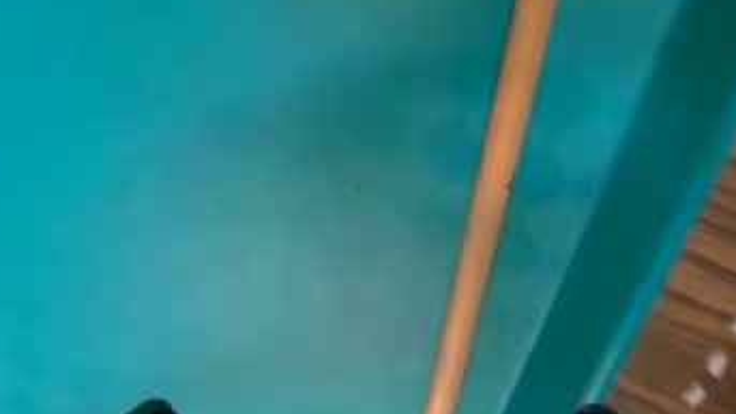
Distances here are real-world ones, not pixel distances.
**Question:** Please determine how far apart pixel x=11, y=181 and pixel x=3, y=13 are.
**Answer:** The distance is about 4.0 centimetres.

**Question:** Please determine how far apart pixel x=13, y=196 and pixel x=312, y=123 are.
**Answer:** The distance is about 7.9 centimetres.

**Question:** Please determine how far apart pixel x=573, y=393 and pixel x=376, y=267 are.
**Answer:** The distance is about 5.2 centimetres.

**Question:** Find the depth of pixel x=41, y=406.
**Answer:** I'd say 19.7 centimetres.

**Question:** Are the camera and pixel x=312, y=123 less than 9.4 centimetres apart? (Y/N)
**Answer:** N

